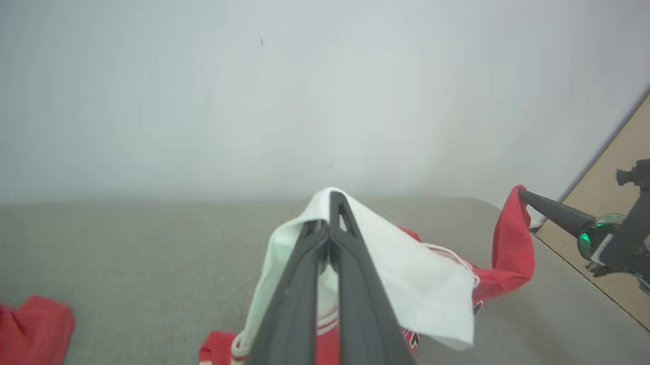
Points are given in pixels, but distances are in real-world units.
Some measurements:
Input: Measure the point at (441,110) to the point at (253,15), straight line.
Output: They're about 0.497 meters apart.
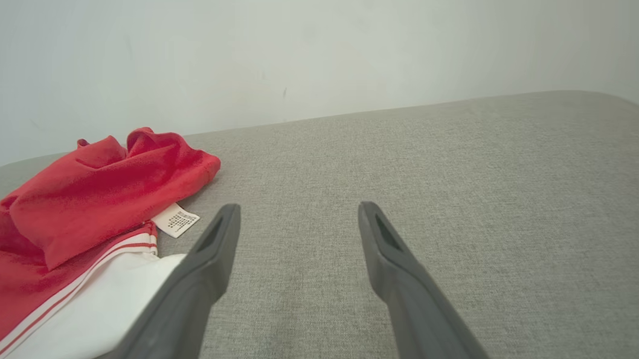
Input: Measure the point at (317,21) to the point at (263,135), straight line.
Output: They're about 0.249 meters apart.
